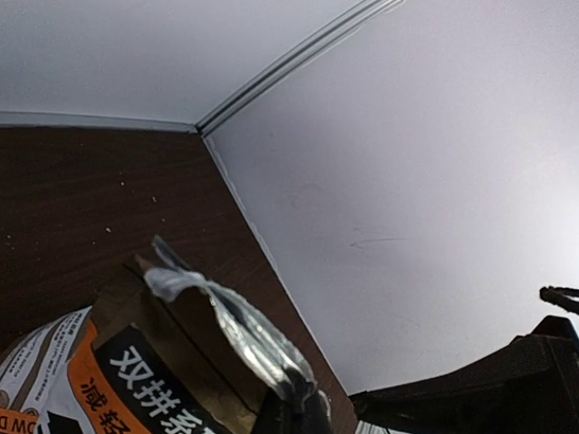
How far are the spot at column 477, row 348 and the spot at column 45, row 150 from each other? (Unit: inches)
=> 32.8 inches
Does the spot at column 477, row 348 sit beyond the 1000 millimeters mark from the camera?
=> no
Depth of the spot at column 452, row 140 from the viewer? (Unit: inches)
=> 24.2 inches
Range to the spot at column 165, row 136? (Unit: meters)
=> 0.626 meters
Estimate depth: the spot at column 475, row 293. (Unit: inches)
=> 25.0 inches
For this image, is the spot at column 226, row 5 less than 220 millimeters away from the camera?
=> no
